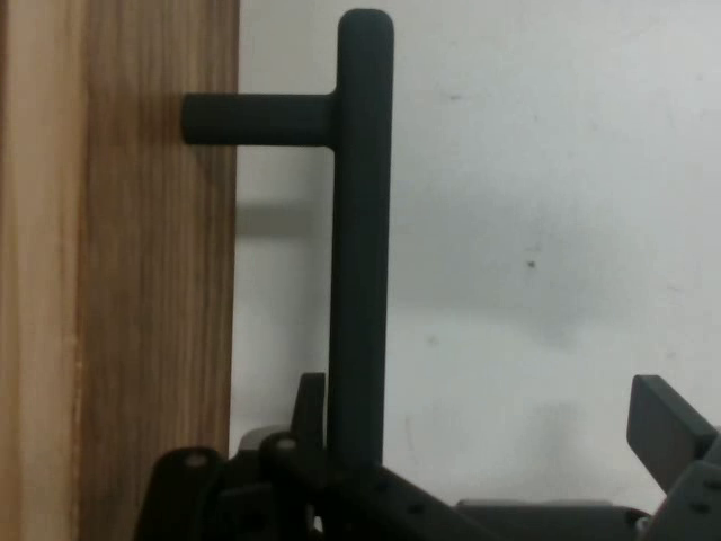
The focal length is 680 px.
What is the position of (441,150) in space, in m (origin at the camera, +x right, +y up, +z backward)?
(0.028, 0.043, -0.243)

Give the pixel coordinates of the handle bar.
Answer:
[361, 248]

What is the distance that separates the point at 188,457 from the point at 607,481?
16.8 centimetres

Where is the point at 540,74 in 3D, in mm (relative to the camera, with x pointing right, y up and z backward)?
(63, 68, -240)

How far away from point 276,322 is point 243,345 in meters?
0.01

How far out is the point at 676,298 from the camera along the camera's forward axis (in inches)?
9.24

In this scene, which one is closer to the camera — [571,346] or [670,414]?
[670,414]

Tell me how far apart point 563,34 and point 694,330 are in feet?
0.37

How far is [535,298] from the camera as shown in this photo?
23.9cm

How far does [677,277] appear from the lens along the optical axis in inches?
9.24

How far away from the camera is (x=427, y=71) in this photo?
0.24 m

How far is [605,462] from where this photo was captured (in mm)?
236

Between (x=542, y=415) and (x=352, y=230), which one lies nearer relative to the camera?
(x=352, y=230)

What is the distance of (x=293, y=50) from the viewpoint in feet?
0.82

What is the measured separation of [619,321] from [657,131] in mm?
67

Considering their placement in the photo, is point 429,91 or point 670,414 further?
point 429,91

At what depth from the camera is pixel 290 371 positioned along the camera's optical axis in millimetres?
248

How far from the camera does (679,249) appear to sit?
23.5cm
